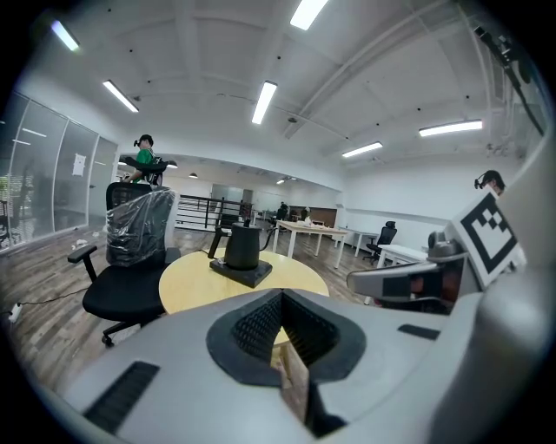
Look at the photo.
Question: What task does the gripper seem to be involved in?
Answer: It seems to be approaching a round table to handle the item standing on it.

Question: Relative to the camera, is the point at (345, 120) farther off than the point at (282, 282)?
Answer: Yes.

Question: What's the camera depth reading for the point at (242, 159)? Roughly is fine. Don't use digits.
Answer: Three hundred sixty-two centimetres.

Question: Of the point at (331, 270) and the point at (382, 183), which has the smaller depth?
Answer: The point at (331, 270).

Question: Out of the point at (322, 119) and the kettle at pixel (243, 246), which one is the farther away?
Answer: The point at (322, 119).

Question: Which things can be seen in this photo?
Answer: A black kettle on a base, a round table, office chairs, desks, ceiling lights, glass partitions, people and a black-and-white marker are in view.

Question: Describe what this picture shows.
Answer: A wide-angle view from a gripper shows a black kettle on a round yellow table in a bright office-like room with chairs, desks and people in the background.

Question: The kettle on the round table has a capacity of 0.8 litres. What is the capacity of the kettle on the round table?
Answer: 0.8 litres

